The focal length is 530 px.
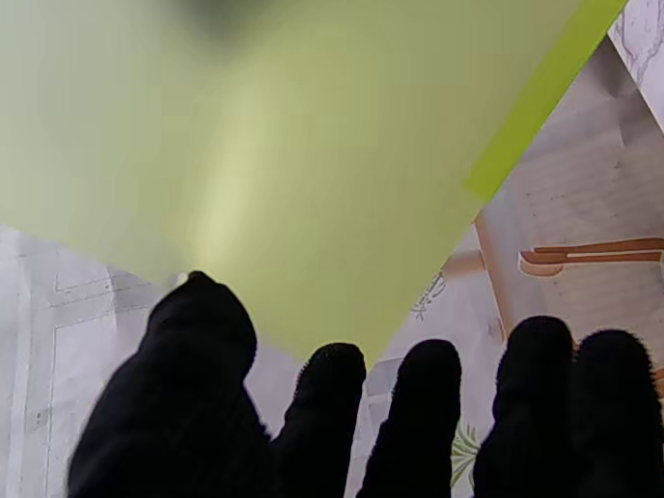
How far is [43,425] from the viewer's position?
2.003 ft

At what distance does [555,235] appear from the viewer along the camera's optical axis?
0.588 metres

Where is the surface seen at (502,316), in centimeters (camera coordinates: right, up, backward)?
(19.0, -7.5, -57.1)

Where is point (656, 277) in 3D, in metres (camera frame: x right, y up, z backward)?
(0.345, -0.030, -0.536)

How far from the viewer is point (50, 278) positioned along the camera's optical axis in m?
0.695

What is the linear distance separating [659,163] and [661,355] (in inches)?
8.32

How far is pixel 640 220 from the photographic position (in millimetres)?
562

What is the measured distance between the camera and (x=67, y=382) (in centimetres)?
62.6

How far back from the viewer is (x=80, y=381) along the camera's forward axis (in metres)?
0.623

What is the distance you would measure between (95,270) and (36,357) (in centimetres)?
12.4

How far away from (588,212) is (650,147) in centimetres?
9.6

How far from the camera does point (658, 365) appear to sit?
50.3 cm

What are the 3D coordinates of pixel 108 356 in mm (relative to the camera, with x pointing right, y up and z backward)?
(-261, -128, -628)

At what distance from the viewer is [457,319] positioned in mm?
579

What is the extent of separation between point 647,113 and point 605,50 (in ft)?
0.288

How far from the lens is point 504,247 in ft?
1.971

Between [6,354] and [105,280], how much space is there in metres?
0.150

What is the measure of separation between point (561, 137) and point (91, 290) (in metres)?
0.600
